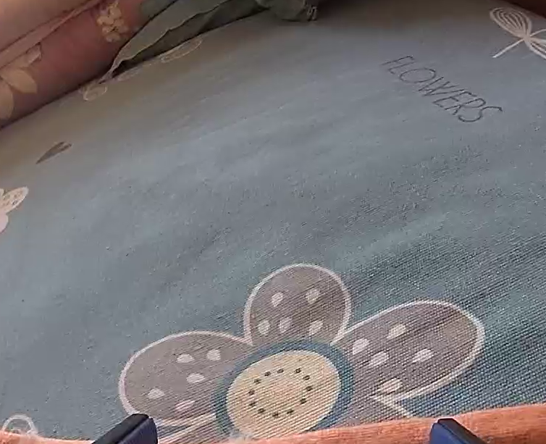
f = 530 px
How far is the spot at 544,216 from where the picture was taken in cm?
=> Approximately 23.2 cm
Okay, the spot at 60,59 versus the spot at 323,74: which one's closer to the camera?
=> The spot at 323,74
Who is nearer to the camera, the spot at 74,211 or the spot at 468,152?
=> The spot at 468,152
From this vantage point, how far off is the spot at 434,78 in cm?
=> Approximately 37.7 cm
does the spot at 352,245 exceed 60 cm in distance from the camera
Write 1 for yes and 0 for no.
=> 0
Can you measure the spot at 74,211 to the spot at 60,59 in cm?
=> Approximately 43.1 cm
